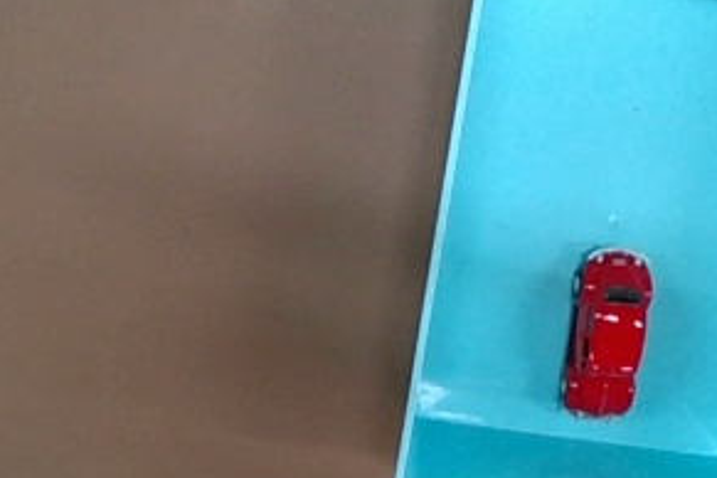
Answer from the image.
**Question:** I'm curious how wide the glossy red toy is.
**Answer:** 1.7 inches

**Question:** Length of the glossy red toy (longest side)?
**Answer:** 4.0 inches

